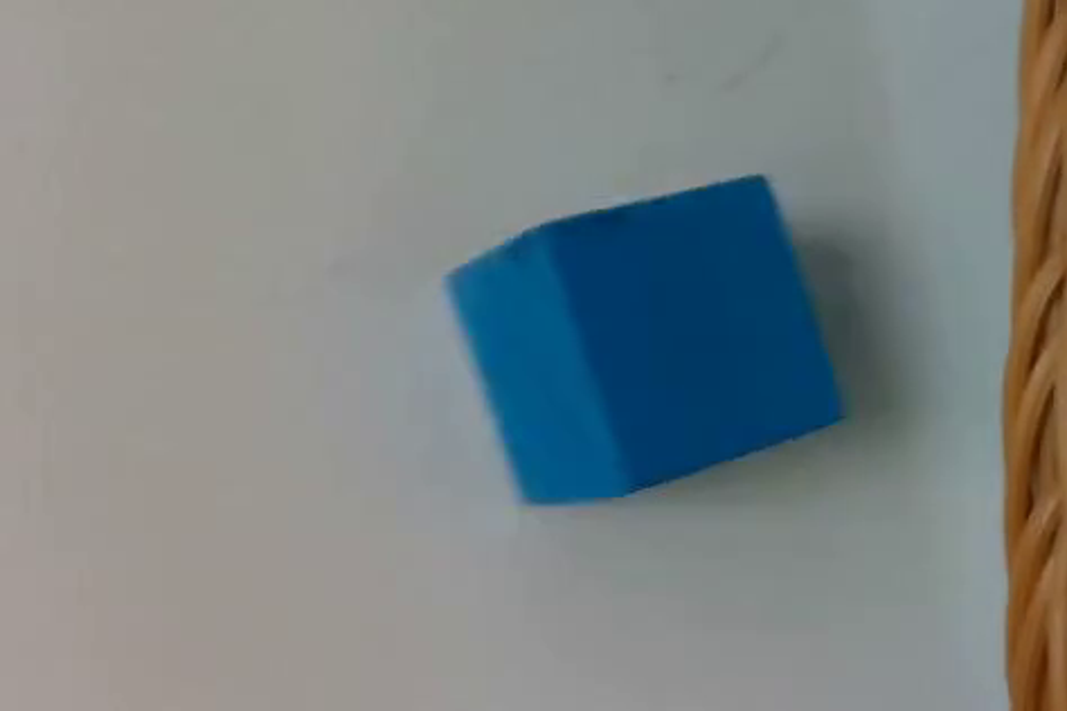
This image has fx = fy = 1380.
How wide do my fingers need to spread to hold the blue cube? (in metres) -> 0.071
Give me the range from the camera to the blue cube. (in metres) -> 0.255
